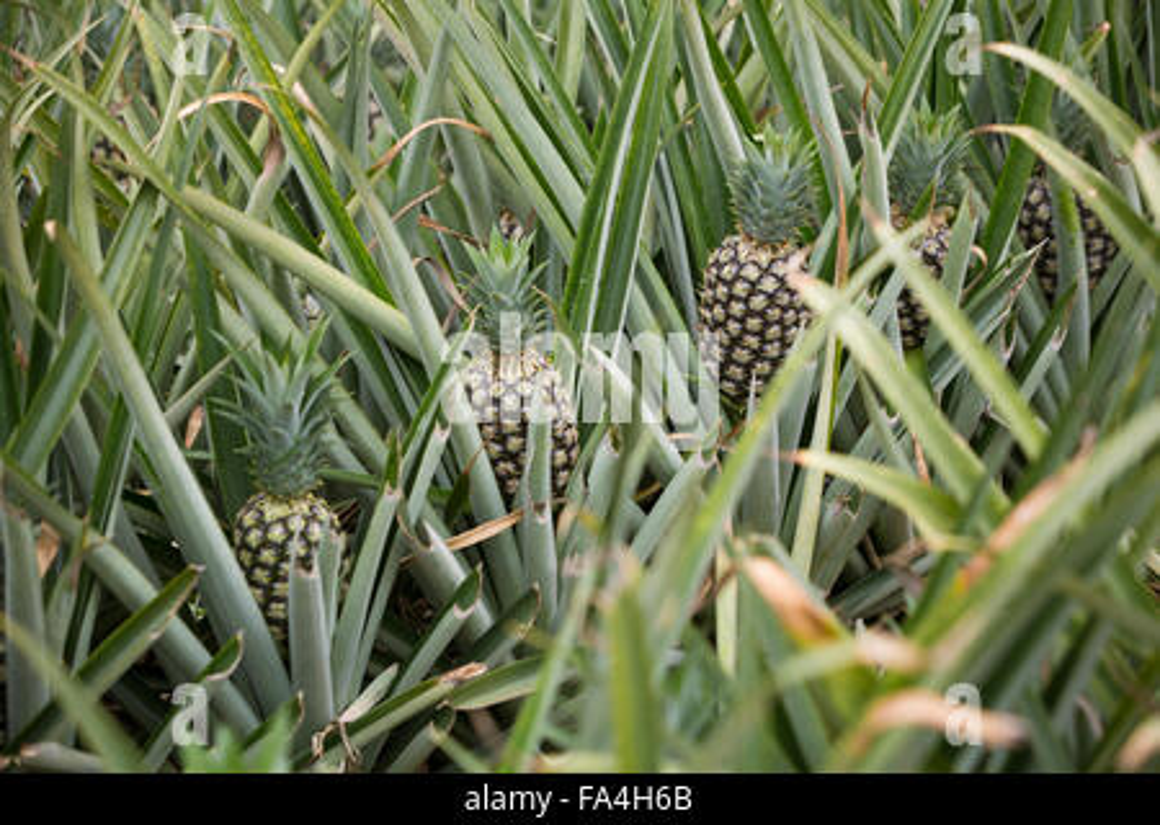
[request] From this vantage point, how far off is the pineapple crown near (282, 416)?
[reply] 167cm.
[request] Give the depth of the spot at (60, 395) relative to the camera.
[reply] 160cm.
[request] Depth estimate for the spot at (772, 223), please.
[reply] 194cm.
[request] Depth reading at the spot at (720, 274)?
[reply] 196cm.
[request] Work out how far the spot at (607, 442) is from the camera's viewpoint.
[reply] 179cm.
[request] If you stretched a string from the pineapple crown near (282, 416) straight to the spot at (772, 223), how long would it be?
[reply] 60cm.
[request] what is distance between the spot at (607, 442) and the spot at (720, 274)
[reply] 27cm.
